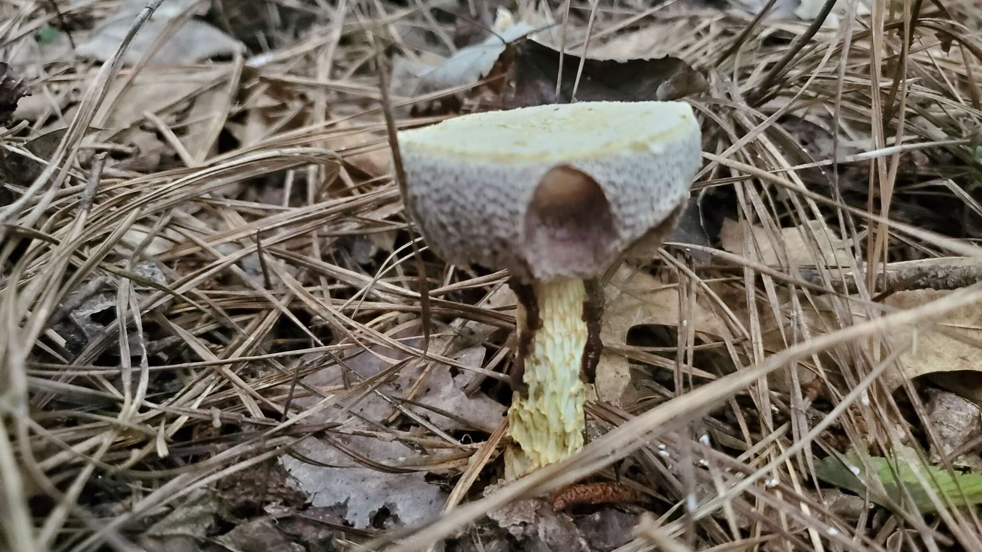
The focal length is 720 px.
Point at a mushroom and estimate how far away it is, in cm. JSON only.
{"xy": [552, 231], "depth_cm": 13.6}
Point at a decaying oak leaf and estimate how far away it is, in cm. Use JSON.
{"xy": [593, 80], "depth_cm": 24.2}
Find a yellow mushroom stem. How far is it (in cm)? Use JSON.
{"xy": [550, 381], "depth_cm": 16.2}
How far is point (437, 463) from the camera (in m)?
0.177
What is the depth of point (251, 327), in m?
0.209
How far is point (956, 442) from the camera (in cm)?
17.4
